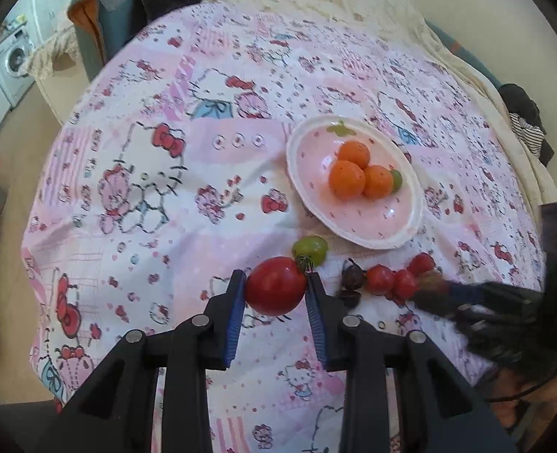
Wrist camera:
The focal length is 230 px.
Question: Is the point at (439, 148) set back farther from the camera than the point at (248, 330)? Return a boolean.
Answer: True

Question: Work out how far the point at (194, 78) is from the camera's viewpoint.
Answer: I'd say 10.3 inches.

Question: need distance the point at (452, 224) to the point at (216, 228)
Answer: ~13.6 inches

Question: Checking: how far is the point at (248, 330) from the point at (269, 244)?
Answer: roughly 3.1 inches

